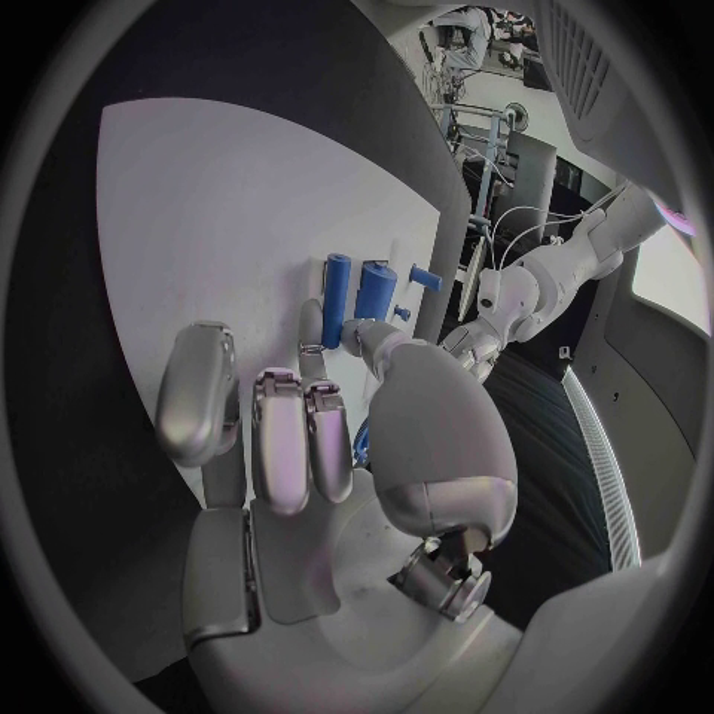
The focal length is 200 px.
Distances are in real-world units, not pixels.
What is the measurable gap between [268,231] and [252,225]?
0.035 ft

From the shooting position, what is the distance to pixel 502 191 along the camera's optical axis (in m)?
0.977

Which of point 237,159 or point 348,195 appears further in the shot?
point 348,195

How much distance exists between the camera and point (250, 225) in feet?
0.286

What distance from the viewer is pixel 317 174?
4.16 inches

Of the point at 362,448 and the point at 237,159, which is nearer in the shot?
the point at 237,159

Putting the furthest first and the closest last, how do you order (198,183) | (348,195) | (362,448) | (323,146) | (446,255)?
(446,255), (362,448), (348,195), (323,146), (198,183)

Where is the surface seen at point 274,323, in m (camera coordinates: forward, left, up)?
(0.123, 0.050, 0.017)

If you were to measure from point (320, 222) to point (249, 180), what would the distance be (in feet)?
0.179

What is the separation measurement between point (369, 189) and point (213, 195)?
0.125 m

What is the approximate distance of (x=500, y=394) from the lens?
1533 millimetres

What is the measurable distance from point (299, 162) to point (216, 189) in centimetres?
5.1

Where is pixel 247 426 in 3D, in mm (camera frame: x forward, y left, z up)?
(129, 75, -40)

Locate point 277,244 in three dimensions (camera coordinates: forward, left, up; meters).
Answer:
(0.104, 0.043, 0.052)

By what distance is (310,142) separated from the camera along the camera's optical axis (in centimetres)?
9.3

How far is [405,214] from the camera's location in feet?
0.677

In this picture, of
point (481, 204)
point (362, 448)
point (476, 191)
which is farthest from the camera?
point (476, 191)

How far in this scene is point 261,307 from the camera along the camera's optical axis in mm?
111

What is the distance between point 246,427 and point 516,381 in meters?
2.450

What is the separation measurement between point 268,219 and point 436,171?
28.7 cm

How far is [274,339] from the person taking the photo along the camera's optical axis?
0.127m

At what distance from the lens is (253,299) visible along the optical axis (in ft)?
0.343

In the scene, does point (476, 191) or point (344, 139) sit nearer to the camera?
point (344, 139)
